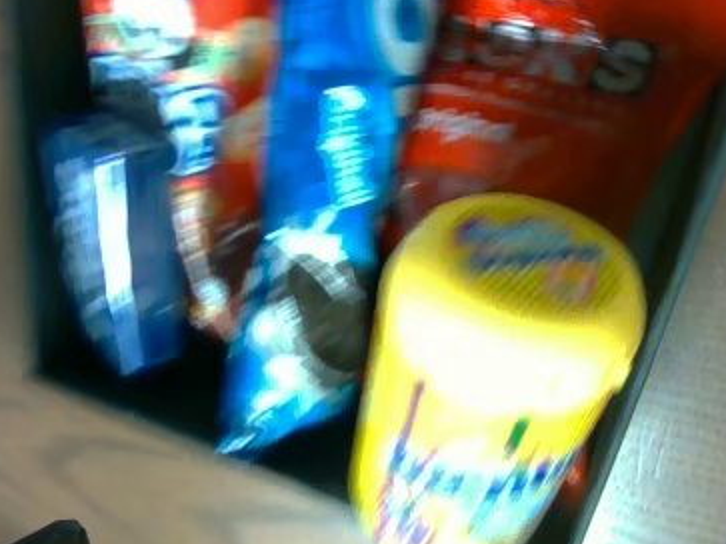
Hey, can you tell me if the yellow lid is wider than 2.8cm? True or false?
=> True
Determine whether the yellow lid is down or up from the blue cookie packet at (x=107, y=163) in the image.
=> Down
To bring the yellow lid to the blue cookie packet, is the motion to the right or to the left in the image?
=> Left
